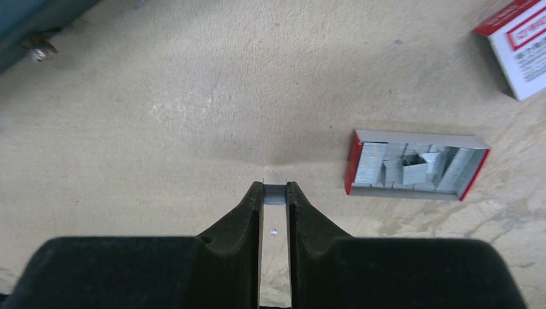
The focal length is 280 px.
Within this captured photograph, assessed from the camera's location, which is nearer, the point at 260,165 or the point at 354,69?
the point at 354,69

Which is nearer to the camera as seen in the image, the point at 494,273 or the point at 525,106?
the point at 494,273

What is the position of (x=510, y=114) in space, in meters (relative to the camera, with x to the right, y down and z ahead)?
(0.121, -0.023, 0.144)

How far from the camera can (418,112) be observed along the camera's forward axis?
0.477 feet

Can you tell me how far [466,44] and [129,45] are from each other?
0.16 metres

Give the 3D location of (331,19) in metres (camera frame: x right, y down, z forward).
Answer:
(0.023, -0.062, 0.123)

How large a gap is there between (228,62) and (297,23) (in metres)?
0.04

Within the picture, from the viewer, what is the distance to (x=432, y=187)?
0.16m

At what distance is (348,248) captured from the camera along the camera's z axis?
0.03 m

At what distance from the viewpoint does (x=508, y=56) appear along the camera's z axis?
0.12 metres

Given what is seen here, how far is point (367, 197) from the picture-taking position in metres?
0.18

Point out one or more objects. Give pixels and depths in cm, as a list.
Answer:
- staples (275, 194): 16.2 cm
- table (161, 128): 15.6 cm
- open tray (419, 136): 14.8 cm
- red-and-white box sleeve (514, 46): 11.3 cm

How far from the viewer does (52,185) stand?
18.1 centimetres

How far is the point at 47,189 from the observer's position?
183 millimetres

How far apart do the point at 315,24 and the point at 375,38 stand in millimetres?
28

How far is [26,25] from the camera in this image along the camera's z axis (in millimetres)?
90

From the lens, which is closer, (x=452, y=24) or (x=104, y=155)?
(x=452, y=24)

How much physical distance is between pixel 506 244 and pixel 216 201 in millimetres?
206
